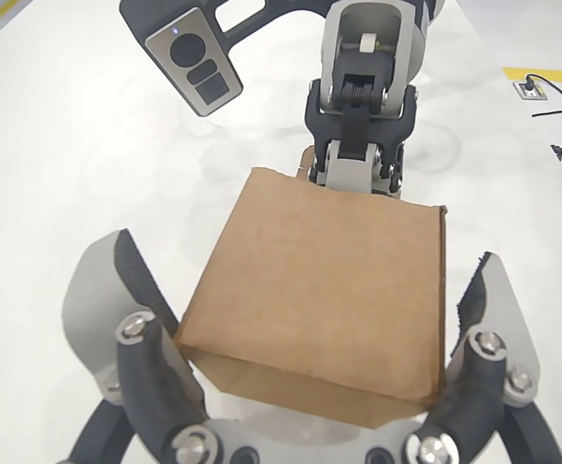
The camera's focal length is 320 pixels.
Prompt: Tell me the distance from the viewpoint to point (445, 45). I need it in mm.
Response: The depth is 353 mm.

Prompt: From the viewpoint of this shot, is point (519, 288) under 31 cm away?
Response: Yes

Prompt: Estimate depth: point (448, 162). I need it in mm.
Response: 248 mm or so.

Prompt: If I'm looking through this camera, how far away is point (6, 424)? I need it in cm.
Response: 15.5 cm or so.

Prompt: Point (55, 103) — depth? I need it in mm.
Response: The depth is 303 mm.

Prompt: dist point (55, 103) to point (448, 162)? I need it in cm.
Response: That's roughly 35.2 cm.

